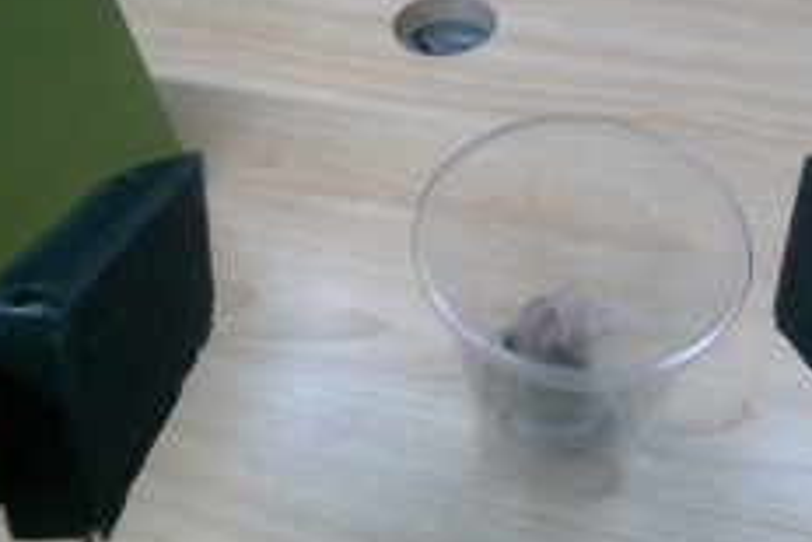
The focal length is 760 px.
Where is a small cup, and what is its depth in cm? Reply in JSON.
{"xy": [582, 236], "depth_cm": 19.9}
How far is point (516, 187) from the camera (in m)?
0.19
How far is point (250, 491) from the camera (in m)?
0.22
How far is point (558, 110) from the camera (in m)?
0.32
